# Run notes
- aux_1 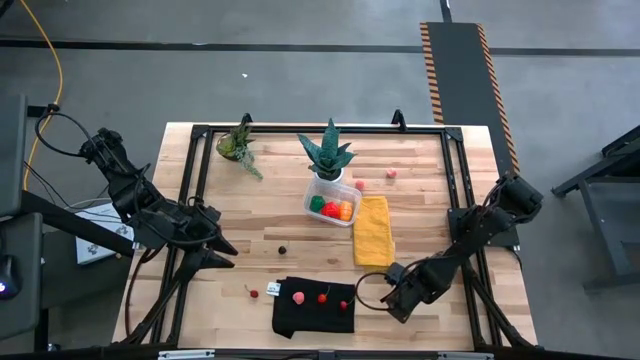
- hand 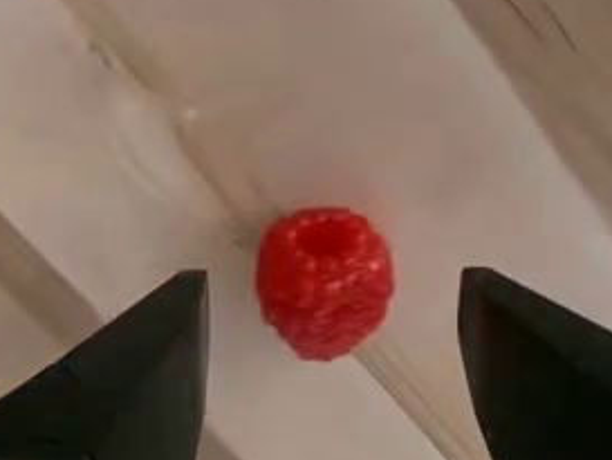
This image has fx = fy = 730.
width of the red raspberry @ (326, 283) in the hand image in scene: 2.4cm
